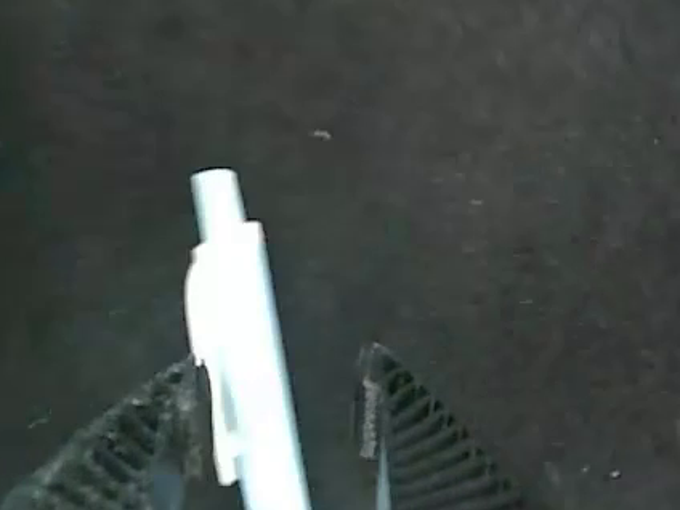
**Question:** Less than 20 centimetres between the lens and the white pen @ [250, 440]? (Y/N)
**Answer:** Y

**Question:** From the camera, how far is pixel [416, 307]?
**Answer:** The camera is separated from pixel [416, 307] by 14.3 centimetres.

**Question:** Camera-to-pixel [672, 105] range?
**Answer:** The z-distance from the camera to pixel [672, 105] is 14.1 centimetres.

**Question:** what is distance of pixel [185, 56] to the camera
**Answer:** Looking through the camera, pixel [185, 56] is about 13.1 centimetres away.

